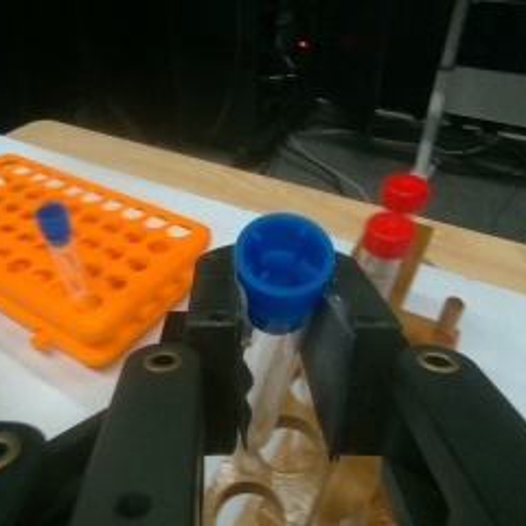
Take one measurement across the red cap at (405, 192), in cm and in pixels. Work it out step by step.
Physical size ~ 2.0 cm
Edge pixels: (382, 192), (428, 192)
Size in the image = 428 - 382 = 46 px
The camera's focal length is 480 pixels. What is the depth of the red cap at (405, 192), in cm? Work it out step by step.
Depth = focal length * physical size / size in the image = 480 * 2.0 / 46 = 20.9 cm
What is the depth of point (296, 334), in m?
0.088
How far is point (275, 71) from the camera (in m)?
1.793
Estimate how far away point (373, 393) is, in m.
0.075
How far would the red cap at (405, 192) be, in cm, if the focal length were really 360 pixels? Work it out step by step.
Depth = focal length * physical size / size in the image = 360 * 2.0 / 46 = 15.7 cm
